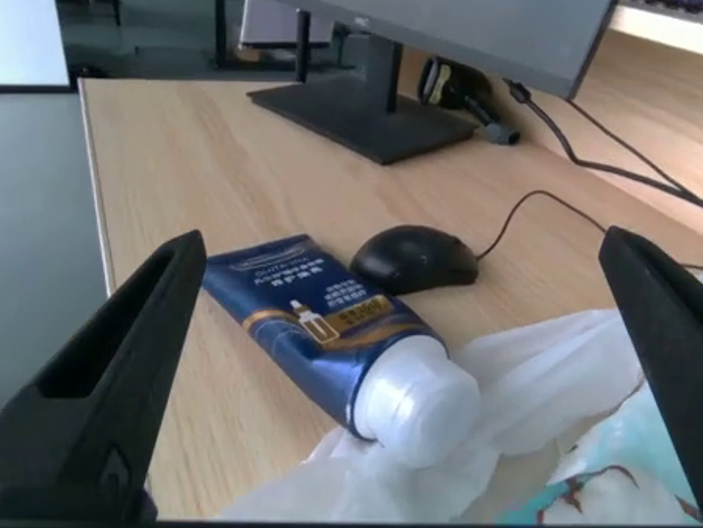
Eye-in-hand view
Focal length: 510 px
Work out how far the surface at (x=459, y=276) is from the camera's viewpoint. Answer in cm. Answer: The surface at (x=459, y=276) has a depth from the camera of 36.5 cm.
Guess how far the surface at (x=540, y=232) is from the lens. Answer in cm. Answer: The surface at (x=540, y=232) lies at roughly 43.0 cm from the camera.
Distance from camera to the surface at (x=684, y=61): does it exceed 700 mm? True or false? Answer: false
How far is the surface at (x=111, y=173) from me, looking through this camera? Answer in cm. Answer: The surface at (x=111, y=173) sits 45.2 cm from the camera.
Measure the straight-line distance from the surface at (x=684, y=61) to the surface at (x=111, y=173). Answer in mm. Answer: In the real scene, the surface at (x=684, y=61) and the surface at (x=111, y=173) are separated by 509 mm, point to point.
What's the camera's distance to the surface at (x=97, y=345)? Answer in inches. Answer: From the viewpoint of this photo, the surface at (x=97, y=345) is 3.3 in away.
